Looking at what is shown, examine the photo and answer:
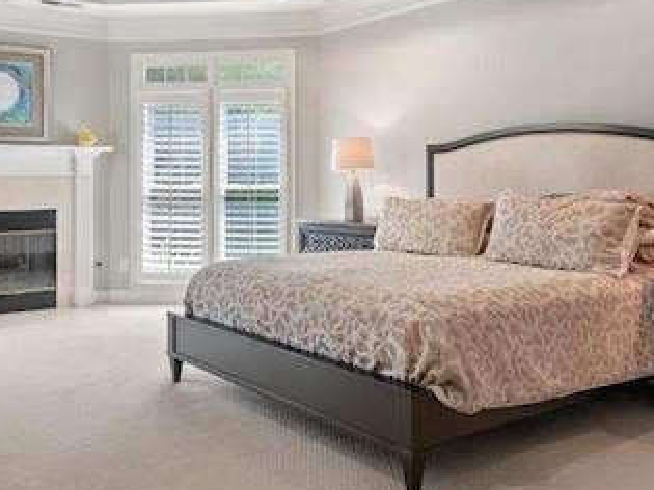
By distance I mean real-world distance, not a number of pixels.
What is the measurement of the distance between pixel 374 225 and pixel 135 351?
2005mm

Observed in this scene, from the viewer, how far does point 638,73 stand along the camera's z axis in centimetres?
468

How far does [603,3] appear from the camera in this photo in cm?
481

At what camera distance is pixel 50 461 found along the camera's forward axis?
3412mm

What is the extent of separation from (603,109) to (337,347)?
8.55 ft

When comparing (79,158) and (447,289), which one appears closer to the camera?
(447,289)

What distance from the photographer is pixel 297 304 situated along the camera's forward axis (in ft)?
12.1

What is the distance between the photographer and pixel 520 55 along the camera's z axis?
5321 mm

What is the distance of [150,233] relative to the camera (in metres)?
7.30

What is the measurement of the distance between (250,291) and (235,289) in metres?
0.16

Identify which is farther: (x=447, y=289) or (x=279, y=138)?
(x=279, y=138)

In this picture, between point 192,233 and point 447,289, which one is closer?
point 447,289

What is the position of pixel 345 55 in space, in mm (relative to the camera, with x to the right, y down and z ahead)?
(165, -1728, 6780)

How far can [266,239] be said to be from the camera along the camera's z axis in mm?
7174

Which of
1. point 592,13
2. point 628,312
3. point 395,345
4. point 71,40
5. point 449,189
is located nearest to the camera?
point 395,345

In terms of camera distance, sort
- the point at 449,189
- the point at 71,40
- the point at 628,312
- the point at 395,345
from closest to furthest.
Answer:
the point at 395,345 → the point at 628,312 → the point at 449,189 → the point at 71,40

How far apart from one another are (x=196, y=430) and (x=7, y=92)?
430 cm

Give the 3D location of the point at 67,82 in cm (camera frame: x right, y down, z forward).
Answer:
(-247, -155, 701)

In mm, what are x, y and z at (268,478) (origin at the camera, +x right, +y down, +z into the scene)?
(-249, 973, 3271)

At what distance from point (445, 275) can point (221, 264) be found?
134cm

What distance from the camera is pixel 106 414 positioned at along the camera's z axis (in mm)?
4078

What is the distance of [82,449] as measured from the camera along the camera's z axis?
3570 millimetres

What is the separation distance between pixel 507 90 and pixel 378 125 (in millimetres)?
1378
